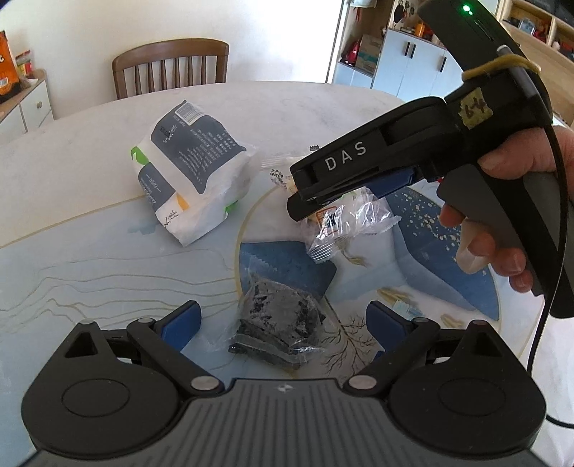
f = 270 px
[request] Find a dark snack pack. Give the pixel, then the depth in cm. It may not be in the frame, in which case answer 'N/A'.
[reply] <280, 323>, 12.9 cm
